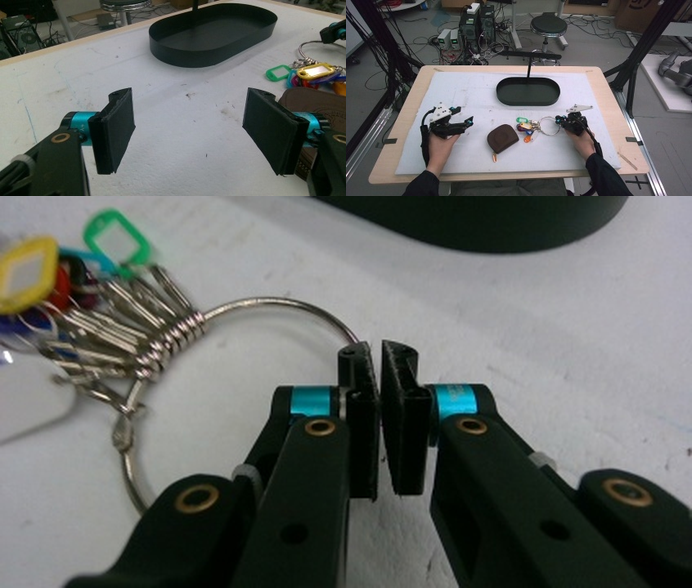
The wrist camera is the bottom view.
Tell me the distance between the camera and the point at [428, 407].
8.3 centimetres.
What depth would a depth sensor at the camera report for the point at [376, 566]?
9.7 centimetres.
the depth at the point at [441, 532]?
7.9 centimetres.
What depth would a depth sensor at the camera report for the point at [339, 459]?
6.5 centimetres.
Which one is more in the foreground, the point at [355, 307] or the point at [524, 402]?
The point at [524, 402].
